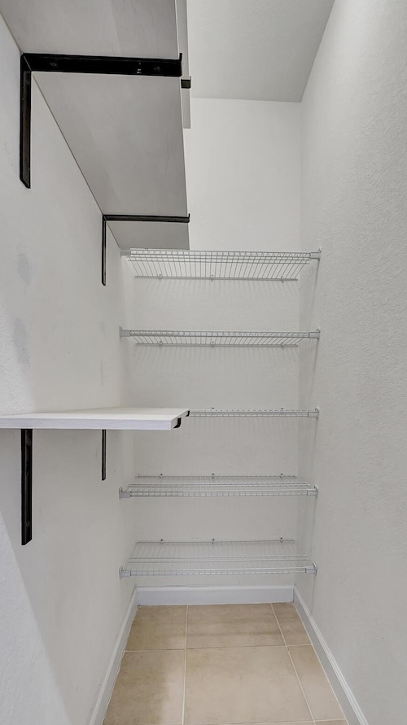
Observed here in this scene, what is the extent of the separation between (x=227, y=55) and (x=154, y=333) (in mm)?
1309

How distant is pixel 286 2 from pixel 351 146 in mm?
756

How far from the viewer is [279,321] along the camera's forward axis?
2.26m

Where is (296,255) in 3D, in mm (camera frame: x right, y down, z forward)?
(428, -478, 1942)

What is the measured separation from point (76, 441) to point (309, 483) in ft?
3.88

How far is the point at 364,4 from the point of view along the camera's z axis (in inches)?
57.4

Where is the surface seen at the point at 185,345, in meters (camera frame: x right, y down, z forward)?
(-0.09, -0.08, 2.23)

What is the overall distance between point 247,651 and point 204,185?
2.28 m

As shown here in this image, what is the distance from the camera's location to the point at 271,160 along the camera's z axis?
91.0 inches

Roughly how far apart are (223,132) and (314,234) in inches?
31.8

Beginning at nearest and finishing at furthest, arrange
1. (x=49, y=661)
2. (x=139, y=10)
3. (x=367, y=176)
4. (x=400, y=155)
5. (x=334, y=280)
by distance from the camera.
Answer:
(x=139, y=10) → (x=49, y=661) → (x=400, y=155) → (x=367, y=176) → (x=334, y=280)

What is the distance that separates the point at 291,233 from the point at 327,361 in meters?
0.87

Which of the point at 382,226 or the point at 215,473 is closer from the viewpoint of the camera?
the point at 382,226

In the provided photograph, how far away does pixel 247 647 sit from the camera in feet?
5.77

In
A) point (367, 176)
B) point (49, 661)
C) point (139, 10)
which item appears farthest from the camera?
point (367, 176)

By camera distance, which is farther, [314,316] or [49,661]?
[314,316]

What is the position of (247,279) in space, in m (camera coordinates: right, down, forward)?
(0.24, -0.43, 2.25)

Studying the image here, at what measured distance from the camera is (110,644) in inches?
60.8

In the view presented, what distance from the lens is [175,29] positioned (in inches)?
31.7

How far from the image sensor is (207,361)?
223 centimetres

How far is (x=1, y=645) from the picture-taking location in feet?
2.35

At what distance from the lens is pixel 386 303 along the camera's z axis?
1208mm

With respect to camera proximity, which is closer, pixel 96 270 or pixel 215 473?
pixel 96 270
